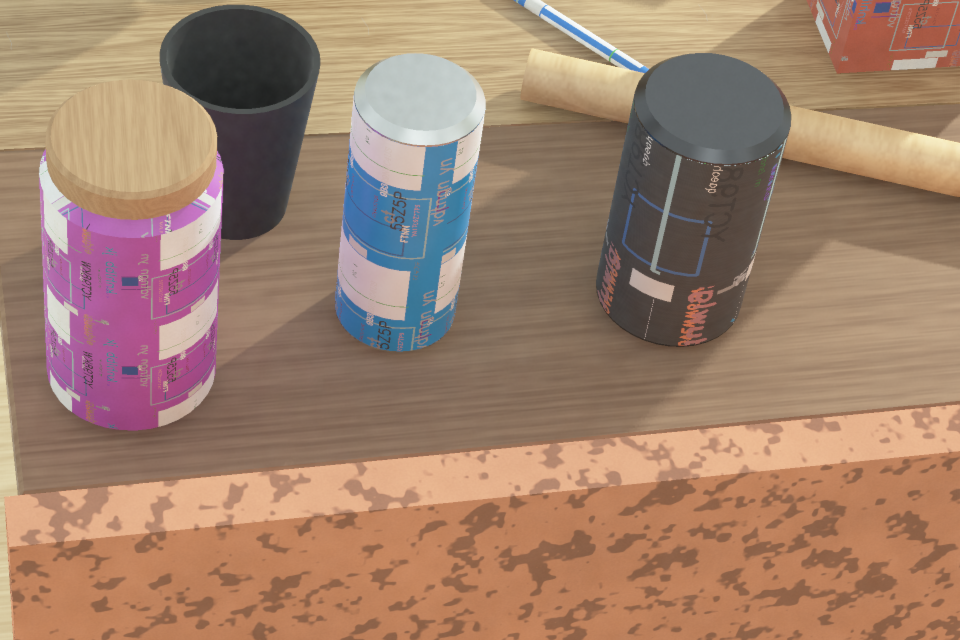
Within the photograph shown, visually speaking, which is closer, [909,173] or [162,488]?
[162,488]

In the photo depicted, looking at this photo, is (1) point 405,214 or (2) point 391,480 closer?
(2) point 391,480

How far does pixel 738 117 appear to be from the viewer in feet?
3.35

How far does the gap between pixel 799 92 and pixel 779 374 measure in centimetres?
18.4

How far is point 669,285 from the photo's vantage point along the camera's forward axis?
106.5 centimetres

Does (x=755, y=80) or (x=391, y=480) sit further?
(x=755, y=80)

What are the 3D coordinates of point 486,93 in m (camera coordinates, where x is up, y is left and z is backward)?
(0.109, -0.003, -1.192)

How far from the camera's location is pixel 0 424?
215.1 cm

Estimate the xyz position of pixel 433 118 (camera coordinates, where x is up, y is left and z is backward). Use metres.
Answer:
(0.080, 0.018, -0.985)

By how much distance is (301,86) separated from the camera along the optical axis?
1089mm

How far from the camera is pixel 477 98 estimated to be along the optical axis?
3.269 feet

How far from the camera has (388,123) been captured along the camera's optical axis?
3.220 feet

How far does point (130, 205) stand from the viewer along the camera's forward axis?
0.93m

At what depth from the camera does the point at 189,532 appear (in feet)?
2.61

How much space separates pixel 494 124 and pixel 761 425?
0.36 meters

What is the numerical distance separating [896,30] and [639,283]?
23.1 centimetres

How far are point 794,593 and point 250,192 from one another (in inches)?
12.77
